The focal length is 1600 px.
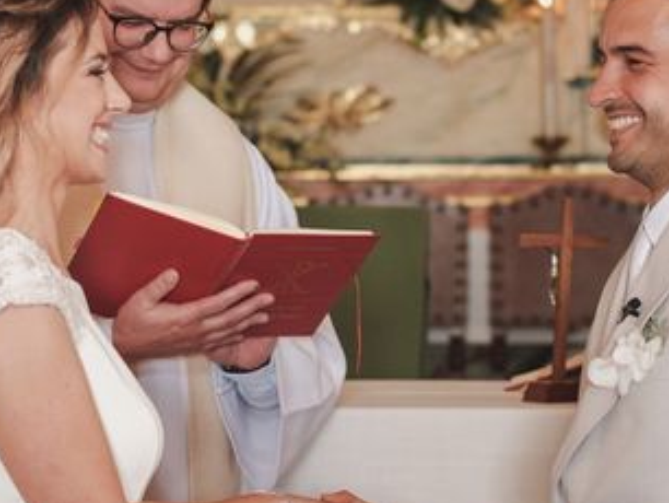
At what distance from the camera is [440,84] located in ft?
25.6

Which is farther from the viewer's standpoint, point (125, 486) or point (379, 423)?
point (379, 423)

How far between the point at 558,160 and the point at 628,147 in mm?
5426

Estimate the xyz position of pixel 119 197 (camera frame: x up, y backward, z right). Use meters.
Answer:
(0.08, -2.38, -0.32)

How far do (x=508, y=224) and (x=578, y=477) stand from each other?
203 inches

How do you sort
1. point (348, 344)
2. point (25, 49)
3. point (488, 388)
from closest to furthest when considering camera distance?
point (25, 49), point (488, 388), point (348, 344)

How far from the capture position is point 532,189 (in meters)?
7.37

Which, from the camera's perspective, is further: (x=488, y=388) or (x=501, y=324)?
(x=501, y=324)

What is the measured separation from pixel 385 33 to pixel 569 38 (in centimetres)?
90

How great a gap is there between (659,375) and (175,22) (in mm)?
1196

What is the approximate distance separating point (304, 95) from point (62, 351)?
233 inches

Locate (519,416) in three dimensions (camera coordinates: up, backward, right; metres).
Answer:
(-0.34, -3.29, 0.38)

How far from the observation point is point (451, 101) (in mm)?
7776

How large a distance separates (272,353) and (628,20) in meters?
1.07

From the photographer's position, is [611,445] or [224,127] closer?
[611,445]

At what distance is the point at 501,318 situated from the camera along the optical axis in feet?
23.6

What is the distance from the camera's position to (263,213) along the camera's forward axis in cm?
327

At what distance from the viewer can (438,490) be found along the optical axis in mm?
3293

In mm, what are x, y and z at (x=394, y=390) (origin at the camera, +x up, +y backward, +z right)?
(-310, -3585, 135)

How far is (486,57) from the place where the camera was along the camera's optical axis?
777cm

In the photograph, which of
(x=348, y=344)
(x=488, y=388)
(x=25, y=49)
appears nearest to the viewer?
(x=25, y=49)

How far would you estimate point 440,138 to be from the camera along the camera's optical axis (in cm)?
779

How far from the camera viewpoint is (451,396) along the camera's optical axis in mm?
3464
